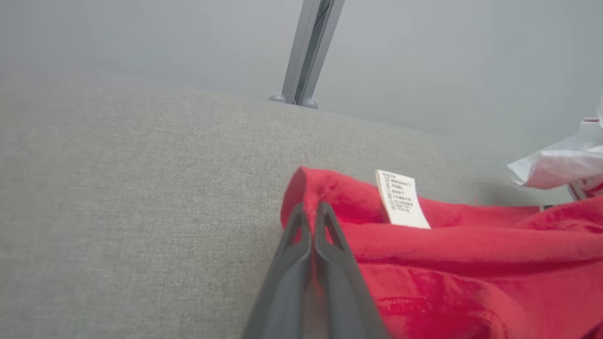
Find the distance between point (399,100) and the camera. Answer: 0.643 m
How far is point (199,159) from me, looking through this camera? Answer: 0.200 m
Report the depth value at point (155,255). Answer: 0.139 m
